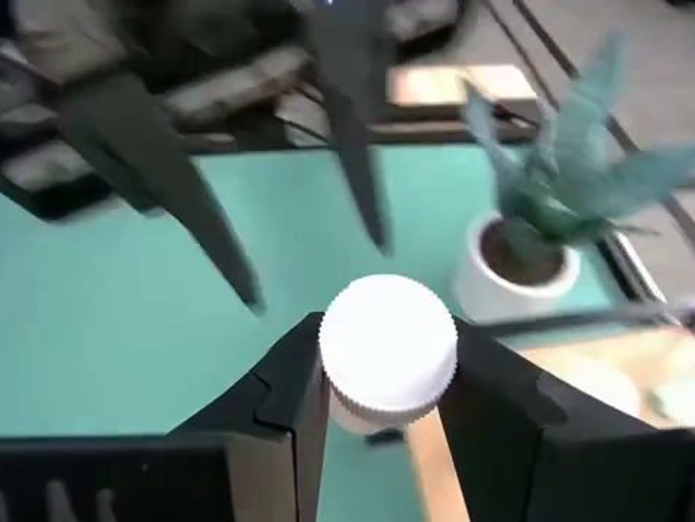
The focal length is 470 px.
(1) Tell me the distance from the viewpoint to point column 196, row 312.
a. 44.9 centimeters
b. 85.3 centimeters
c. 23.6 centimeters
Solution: a.
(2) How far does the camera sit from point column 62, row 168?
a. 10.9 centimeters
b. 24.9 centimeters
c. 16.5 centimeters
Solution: c.
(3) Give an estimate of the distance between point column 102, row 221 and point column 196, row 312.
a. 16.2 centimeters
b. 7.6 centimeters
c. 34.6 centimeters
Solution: a.
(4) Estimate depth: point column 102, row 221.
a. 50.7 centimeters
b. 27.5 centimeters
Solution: a.
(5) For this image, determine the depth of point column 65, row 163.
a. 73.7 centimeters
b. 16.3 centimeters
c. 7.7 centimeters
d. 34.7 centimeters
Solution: b.
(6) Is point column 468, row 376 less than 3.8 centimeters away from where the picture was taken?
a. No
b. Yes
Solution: a.
